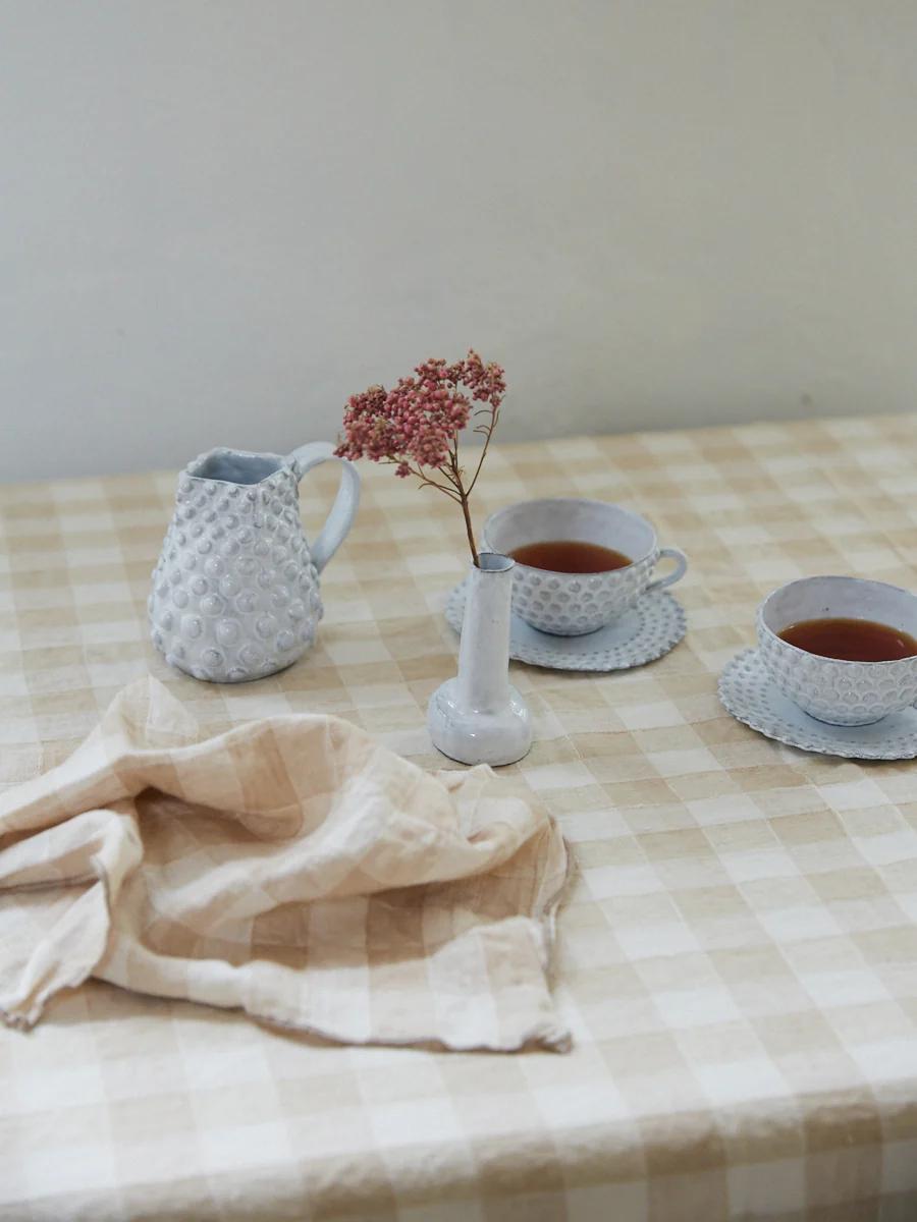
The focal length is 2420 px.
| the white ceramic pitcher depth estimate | 1.55m |
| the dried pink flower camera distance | 1.41m |
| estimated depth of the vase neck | 1.50m |
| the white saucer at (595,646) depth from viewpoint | 1.64m |
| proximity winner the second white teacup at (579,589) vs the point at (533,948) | The point at (533,948) |
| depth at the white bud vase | 1.51m |
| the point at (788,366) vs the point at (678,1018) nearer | The point at (678,1018) |
